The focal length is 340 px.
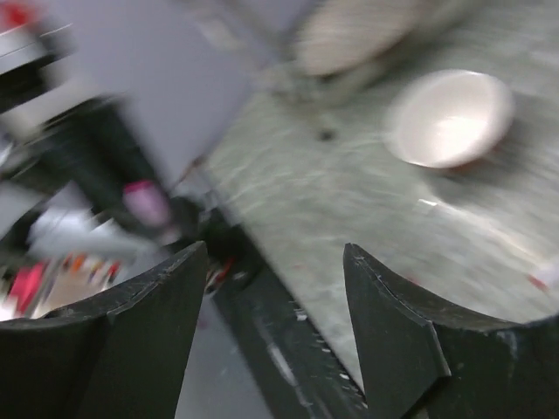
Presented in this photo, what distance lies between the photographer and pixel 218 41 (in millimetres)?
709

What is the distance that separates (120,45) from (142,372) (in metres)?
0.71

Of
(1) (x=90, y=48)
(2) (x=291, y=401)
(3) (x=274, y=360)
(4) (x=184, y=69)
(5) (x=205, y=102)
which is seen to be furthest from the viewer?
(5) (x=205, y=102)

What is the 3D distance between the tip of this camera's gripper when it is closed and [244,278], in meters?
0.43

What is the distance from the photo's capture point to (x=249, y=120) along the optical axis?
74.8 cm

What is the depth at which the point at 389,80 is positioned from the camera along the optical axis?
1.709ft

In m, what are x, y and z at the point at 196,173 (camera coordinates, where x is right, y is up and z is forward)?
(-0.211, 0.081, 0.807)

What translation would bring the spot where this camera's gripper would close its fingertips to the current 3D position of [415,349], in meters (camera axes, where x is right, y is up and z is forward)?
(0.030, -0.009, -0.083)

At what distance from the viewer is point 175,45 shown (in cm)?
67.8

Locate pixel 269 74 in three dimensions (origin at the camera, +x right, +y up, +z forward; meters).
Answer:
(-0.022, 0.178, 0.459)

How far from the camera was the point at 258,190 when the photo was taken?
637 mm

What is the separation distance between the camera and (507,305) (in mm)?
322

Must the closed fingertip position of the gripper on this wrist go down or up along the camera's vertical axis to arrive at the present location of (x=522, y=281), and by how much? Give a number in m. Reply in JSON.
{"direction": "down", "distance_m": 0.052}

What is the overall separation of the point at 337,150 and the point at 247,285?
10.27 inches

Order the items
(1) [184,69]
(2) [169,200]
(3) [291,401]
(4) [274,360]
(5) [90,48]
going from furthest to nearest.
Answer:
(1) [184,69] > (5) [90,48] > (4) [274,360] > (3) [291,401] > (2) [169,200]

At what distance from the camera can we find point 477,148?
32.8cm

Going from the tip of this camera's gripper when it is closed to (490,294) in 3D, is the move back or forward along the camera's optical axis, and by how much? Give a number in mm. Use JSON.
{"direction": "forward", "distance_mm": 185}

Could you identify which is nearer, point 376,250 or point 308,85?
point 376,250

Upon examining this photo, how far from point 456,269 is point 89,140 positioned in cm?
36.5

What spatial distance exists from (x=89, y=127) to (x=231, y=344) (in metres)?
0.40

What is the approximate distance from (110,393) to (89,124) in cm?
23.5

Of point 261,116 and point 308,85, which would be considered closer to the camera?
point 308,85

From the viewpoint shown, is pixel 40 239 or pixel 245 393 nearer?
pixel 245 393

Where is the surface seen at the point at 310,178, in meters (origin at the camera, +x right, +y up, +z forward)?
(0.040, 0.047, 0.558)

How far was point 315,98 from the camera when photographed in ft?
1.66

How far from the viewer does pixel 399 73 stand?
51.4cm

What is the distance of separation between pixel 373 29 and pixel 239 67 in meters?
0.34
